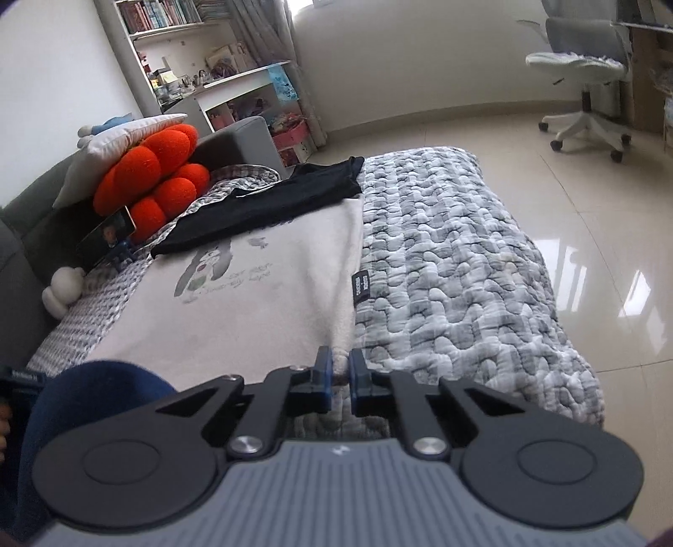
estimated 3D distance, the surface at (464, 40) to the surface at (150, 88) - 73.5 in.
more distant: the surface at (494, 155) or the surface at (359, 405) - The surface at (494, 155).
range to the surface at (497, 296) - 8.6 in.
